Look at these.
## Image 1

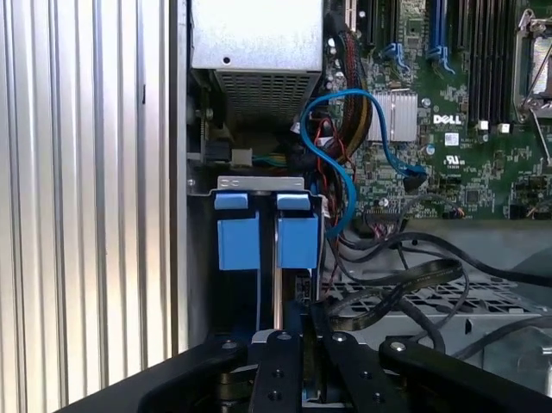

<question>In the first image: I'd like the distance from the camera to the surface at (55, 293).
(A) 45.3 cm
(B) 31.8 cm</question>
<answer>(B)</answer>
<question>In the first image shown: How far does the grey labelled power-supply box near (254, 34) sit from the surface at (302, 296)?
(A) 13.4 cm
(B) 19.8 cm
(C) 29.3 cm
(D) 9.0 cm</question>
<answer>(A)</answer>
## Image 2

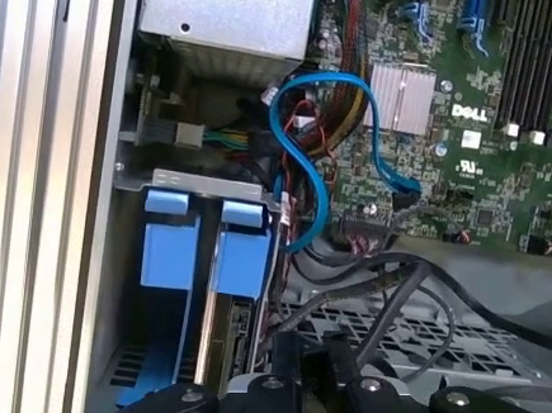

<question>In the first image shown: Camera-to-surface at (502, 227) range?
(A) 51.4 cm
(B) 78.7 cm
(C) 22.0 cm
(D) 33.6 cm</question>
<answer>(D)</answer>
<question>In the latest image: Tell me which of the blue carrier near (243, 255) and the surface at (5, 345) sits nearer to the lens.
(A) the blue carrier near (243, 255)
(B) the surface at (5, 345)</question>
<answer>(A)</answer>
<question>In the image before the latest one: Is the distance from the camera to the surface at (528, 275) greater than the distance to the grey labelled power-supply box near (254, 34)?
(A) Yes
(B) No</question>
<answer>(A)</answer>
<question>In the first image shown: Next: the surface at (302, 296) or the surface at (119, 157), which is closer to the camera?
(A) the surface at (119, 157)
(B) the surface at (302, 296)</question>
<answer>(B)</answer>
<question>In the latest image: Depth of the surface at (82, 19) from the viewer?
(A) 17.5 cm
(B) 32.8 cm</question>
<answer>(B)</answer>
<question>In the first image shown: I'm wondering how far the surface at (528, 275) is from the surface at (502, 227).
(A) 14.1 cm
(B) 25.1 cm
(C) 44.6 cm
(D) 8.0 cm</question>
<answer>(D)</answer>
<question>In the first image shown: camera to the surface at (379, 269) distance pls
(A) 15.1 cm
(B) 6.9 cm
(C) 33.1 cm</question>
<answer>(C)</answer>
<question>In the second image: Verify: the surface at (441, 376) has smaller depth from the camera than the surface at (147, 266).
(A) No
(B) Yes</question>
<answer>(A)</answer>
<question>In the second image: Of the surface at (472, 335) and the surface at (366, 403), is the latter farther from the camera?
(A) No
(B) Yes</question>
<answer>(A)</answer>
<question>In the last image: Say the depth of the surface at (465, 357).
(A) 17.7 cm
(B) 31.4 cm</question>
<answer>(B)</answer>
